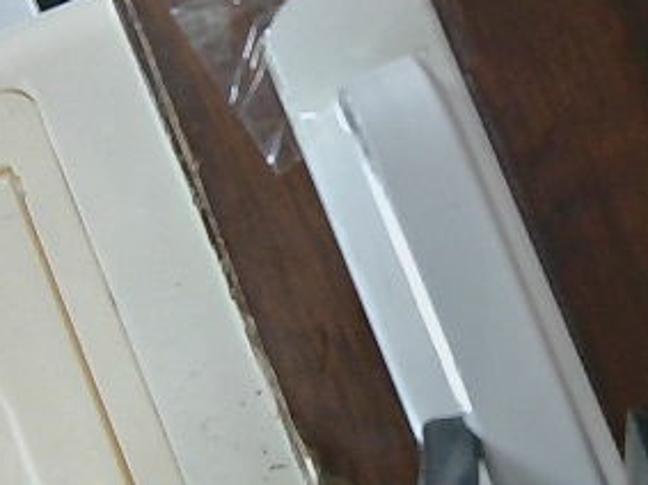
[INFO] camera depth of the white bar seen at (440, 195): 145 mm.
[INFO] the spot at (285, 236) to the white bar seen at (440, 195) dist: 42 mm.
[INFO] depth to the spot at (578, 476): 142 mm.
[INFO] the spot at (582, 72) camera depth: 180 mm.
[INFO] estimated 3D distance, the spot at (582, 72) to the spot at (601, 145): 13 mm.
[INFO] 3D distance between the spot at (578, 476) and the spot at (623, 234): 54 mm.
